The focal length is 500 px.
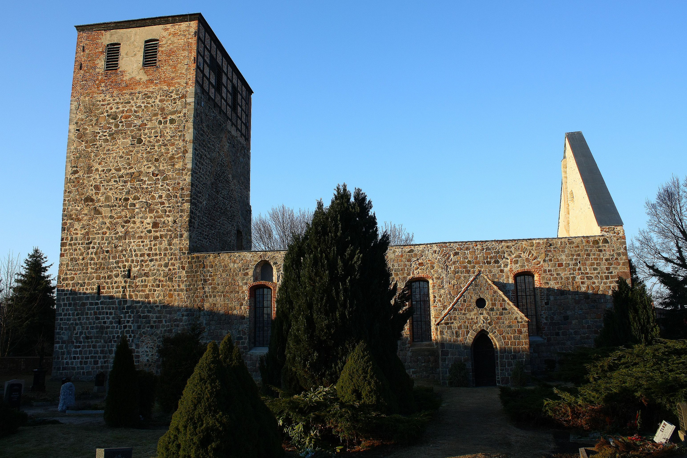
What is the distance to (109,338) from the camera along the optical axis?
17828 millimetres

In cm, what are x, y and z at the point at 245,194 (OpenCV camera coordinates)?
(-458, -164, 2369)

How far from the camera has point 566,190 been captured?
2172 cm

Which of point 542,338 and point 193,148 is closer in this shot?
point 542,338

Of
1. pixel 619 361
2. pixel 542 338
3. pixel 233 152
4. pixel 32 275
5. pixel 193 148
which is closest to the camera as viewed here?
pixel 619 361

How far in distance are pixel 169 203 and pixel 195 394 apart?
1279 cm

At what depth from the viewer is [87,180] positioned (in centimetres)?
1916

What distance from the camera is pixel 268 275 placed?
17719 millimetres

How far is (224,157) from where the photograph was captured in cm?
2150

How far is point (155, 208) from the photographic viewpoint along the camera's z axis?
1864cm

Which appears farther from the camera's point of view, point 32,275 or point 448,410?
point 32,275

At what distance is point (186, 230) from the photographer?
1834cm

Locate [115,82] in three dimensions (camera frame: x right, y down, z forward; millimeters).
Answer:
(-8958, -5731, 19812)

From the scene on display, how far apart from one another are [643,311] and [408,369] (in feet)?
22.8

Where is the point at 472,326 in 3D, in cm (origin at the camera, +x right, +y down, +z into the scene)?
(376, 284, 1466)

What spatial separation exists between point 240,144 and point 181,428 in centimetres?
1800

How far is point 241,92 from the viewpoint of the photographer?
24.0 m

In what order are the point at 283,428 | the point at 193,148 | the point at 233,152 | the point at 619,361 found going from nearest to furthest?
1. the point at 283,428
2. the point at 619,361
3. the point at 193,148
4. the point at 233,152

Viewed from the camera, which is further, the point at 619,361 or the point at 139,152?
the point at 139,152

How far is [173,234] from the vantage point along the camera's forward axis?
18375 mm

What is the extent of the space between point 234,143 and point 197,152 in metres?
3.60

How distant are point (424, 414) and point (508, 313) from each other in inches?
230

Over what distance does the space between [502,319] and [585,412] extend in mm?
4867
